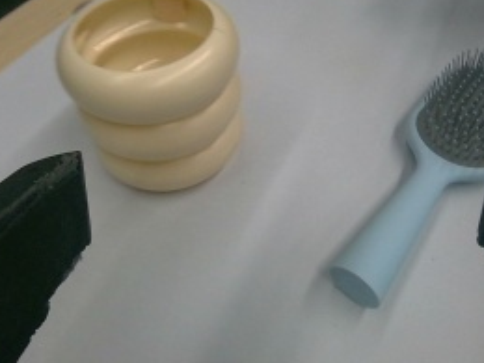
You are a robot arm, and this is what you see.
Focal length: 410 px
Relative to the camera, the handle near (367, 265) sits at a depth of 209 mm.
The width of the handle near (367, 265) is 27 mm.
A string stretched from the brush near (470, 121) to the handle near (367, 265) would measure 126 mm.
Relative to the camera, the brush near (470, 121) sits at a depth of 264 mm.
